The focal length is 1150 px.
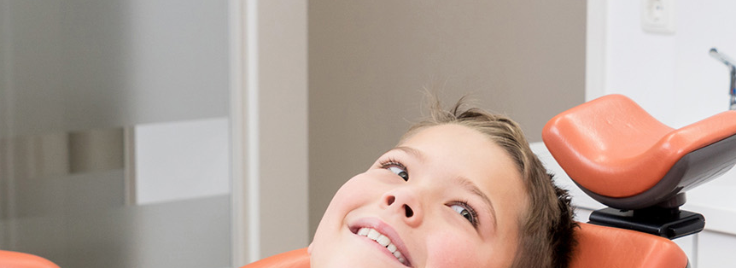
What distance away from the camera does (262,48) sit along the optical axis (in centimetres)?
280

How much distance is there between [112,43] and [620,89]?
114 cm

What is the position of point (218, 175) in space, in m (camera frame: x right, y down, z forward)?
(-0.36, 0.10, 2.84)

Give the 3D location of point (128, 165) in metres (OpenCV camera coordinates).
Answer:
(-0.54, 0.07, 2.72)

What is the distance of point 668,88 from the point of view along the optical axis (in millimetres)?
2529

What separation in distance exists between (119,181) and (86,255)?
0.59 ft

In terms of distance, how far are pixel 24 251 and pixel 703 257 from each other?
4.90 ft

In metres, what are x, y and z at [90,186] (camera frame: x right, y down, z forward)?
(-0.61, 0.12, 2.67)

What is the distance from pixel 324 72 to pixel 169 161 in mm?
654

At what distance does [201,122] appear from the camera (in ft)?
9.18

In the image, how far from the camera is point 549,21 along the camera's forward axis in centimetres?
301

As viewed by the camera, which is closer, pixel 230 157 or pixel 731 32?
pixel 731 32

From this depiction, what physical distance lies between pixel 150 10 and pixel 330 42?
67 cm

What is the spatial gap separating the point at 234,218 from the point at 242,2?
0.53 m

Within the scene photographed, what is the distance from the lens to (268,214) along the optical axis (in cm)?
288

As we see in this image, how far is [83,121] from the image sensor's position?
2630 millimetres

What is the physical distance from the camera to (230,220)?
9.43ft

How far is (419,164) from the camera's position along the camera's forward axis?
1.44 metres

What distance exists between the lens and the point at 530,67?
301cm
